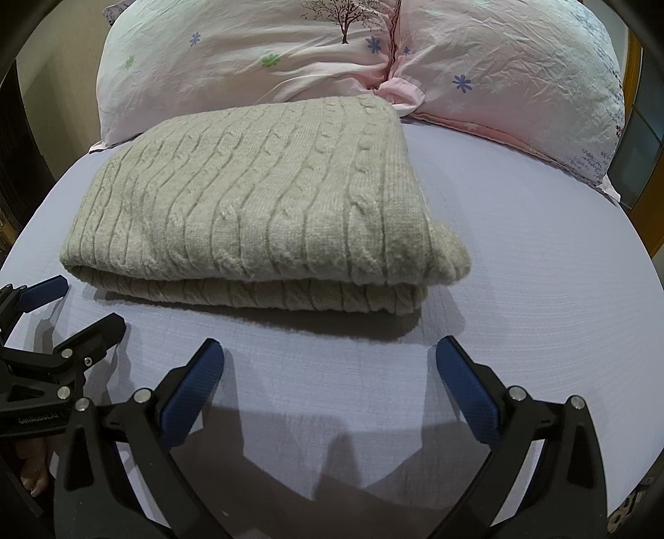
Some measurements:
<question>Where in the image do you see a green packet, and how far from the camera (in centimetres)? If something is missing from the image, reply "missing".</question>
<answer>missing</answer>
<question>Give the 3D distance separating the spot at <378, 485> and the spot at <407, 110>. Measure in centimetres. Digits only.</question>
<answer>37.3</answer>
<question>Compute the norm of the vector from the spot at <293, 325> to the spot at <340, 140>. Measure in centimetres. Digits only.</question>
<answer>10.1</answer>
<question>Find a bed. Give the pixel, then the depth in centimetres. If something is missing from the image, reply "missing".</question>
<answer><526, 235>, 17.1 cm</answer>
